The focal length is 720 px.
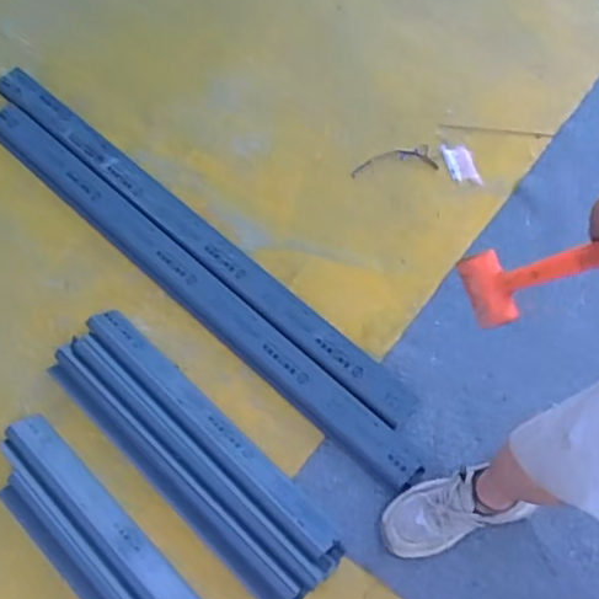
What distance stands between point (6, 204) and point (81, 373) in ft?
1.269

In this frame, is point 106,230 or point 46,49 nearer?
point 106,230

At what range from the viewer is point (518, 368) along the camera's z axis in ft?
4.362

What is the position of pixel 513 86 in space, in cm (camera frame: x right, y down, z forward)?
(49.3, -49.0, 166.5)

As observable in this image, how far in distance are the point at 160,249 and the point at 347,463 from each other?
56.4 cm

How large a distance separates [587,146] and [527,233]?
0.914 ft

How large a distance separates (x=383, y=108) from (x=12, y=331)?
93.1 cm

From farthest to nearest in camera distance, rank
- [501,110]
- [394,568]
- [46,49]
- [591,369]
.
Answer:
[46,49]
[501,110]
[591,369]
[394,568]

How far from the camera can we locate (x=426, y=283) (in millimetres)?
1415

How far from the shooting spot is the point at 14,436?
1.245m

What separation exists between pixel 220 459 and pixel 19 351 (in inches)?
17.93

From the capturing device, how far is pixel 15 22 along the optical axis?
6.504ft

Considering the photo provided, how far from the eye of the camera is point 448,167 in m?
1.570

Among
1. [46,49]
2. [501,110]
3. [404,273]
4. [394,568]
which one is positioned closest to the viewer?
[394,568]

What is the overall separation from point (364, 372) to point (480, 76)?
31.23 inches

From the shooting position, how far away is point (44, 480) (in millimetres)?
1211

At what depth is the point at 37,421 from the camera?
127.8 cm

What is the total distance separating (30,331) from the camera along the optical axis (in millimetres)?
1383

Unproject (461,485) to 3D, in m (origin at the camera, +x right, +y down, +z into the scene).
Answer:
(0.255, 0.291, 1.122)

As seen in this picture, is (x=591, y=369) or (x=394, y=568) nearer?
(x=394, y=568)

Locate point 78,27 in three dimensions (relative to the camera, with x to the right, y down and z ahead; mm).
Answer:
(-638, -783, 2066)

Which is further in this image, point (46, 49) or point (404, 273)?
point (46, 49)

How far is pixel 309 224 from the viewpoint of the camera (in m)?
1.513
